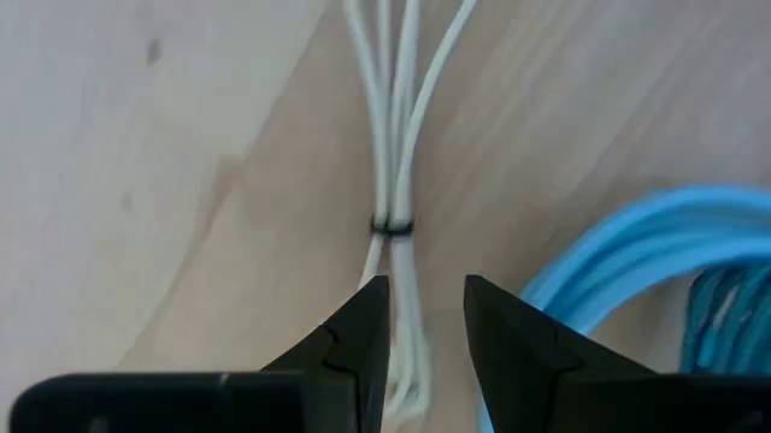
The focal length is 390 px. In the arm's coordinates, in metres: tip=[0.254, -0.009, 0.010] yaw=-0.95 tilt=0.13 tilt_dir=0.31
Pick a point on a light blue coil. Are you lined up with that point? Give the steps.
Light blue coil: at (692, 229)
Going straight down, the gripper lands at: (416, 262)
Gap right in the image ≈ 0.079 m
Gap up in the image ≈ 0.015 m
Image right, in the arm's axes = (cos(yaw), sin(yaw)) = (cos(-0.95), sin(-0.95)) = (0.582, -0.813)
Image up, in the arm's axes = (-sin(yaw), cos(yaw)) = (0.813, 0.582)
Move = gap right × image right + gap up × image up = 0.079 × (0.582, -0.813) + 0.015 × (0.813, 0.582) = (0.058, -0.055) m
New position = tip + move = (0.254, -0.009) + (0.058, -0.055) = (0.312, -0.064) m
Length of the move = √(0.058² + (-0.055)²) = 0.080 m
Lined up (within 0.02 m)? 0.080 ≥ 0.02, so no
